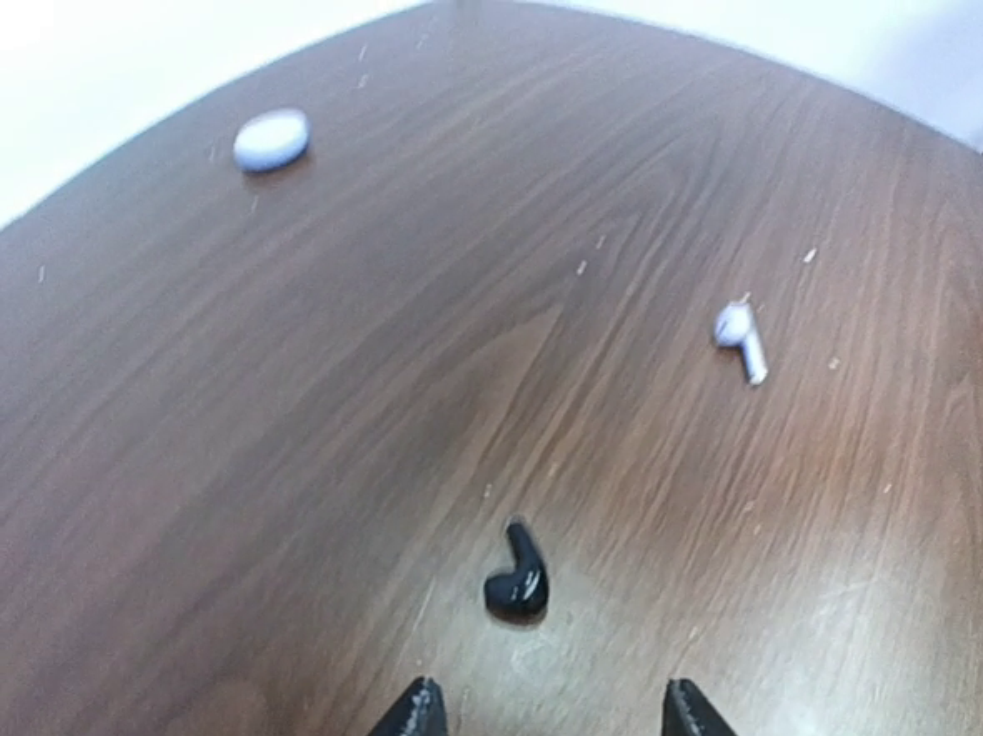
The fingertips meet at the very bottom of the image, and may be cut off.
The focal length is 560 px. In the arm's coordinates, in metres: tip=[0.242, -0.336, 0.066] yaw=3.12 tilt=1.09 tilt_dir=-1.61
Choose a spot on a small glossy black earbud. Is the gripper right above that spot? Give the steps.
Small glossy black earbud: at (517, 595)
Going straight down, the gripper lands at: (547, 734)
Gap right in the picture ≈ -0.009 m
Gap up in the picture ≈ 0.039 m
Picture right, in the arm's axes = (cos(yaw), sin(yaw)) = (cos(3.12), sin(3.12)) = (-1.000, 0.022)
Picture up, in the arm's axes = (-sin(yaw), cos(yaw)) = (-0.022, -1.000)
Move = gap right · picture right + gap up · picture up = -0.009 · (-1.000, 0.022) + 0.039 · (-0.022, -1.000) = (0.008, -0.039) m
New position = tip + move = (0.242, -0.336) + (0.008, -0.039) = (0.250, -0.375) m
Distance to move = √(0.008² + (-0.039)²) = 0.040 m
Lined up (within 0.02 m)? 0.040 ≥ 0.02, so no
